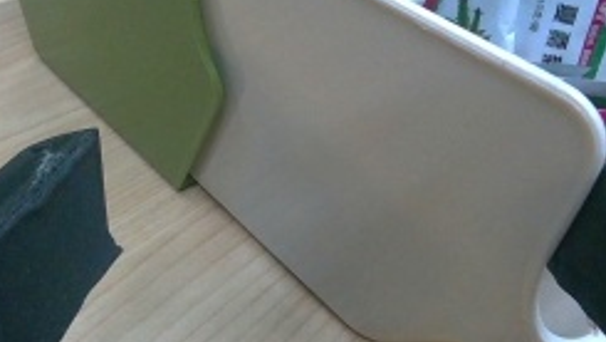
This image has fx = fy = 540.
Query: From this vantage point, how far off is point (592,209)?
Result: Roughly 3.1 in.
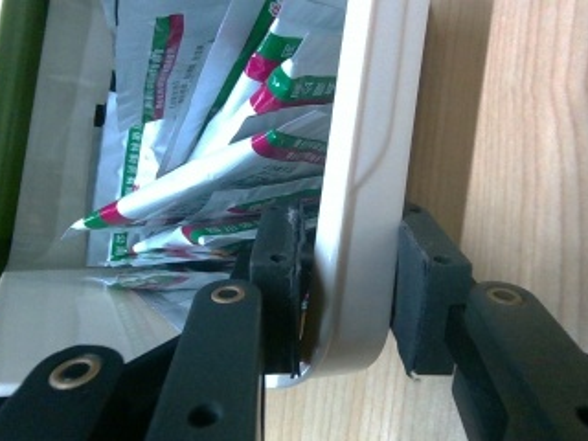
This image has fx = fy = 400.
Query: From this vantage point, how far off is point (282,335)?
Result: Roughly 3.1 in.
